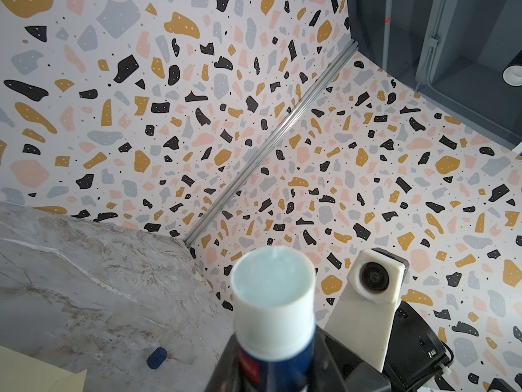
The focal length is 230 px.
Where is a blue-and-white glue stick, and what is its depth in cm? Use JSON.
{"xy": [273, 275], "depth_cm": 6.3}
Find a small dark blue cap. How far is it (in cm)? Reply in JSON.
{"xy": [156, 358], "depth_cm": 42.9}
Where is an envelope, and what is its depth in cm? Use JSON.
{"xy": [28, 391], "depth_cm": 28.7}
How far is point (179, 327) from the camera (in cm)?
54.9
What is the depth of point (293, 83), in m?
0.790
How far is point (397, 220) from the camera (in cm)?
71.6
